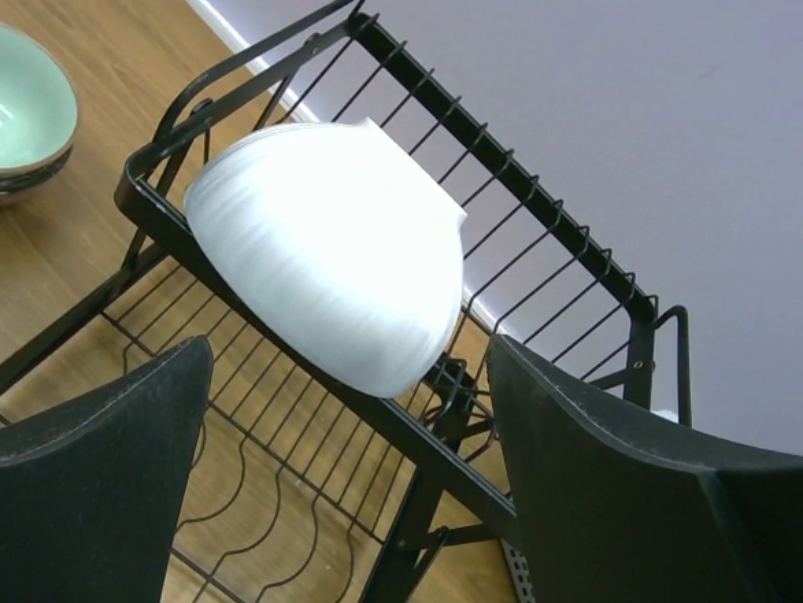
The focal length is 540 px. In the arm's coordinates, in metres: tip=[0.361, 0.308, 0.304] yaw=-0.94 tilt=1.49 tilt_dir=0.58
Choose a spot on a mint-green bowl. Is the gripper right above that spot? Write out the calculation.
Mint-green bowl: pixel (0, 99)
Going straight down, the gripper lands at: (123, 519)
Gap right in the image ~ -0.156 m
Gap up in the image ~ 0.242 m
Image right, in the arm's axes = (cos(yaw), sin(yaw)) = (cos(-0.94), sin(-0.94)) = (0.590, -0.808)
Image up, in the arm's axes = (-sin(yaw), cos(yaw)) = (0.808, 0.590)
Move = gap right * image right + gap up * image up = -0.156 * (0.590, -0.808) + 0.242 * (0.808, 0.590) = (0.103, 0.269) m
Goal = tip + move = (0.361, 0.308) + (0.103, 0.269) = (0.464, 0.577) m
Distance to move = sqrt(0.103**2 + 0.269**2) = 0.288 m
Lined up (within 0.02 m)? 0.288 >= 0.02, so no
